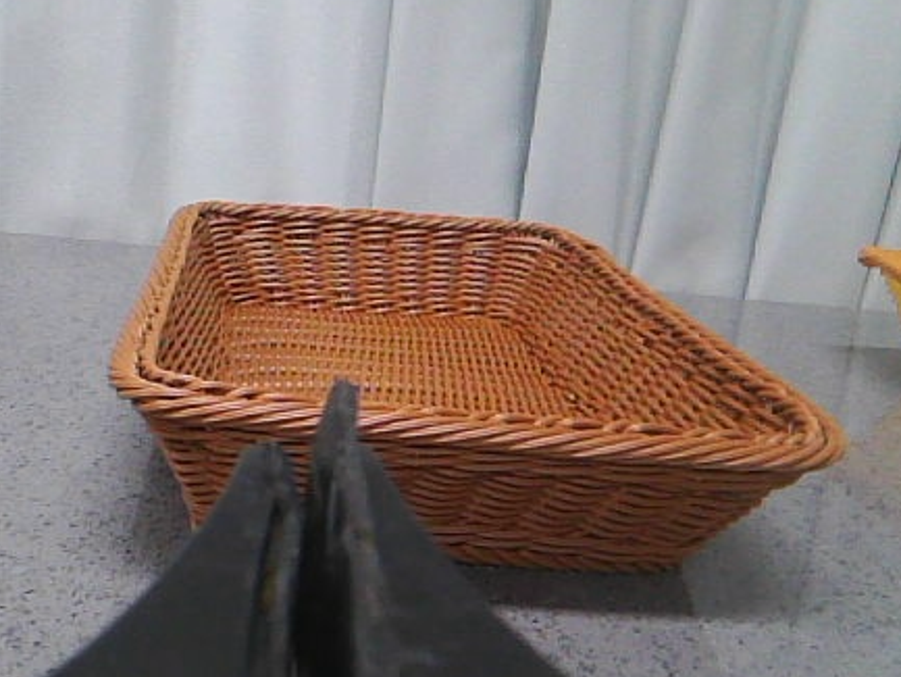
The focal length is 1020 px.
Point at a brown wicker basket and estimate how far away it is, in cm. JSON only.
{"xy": [473, 375], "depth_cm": 51.9}
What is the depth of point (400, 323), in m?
0.60
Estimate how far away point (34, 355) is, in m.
0.53
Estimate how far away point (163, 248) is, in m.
0.49
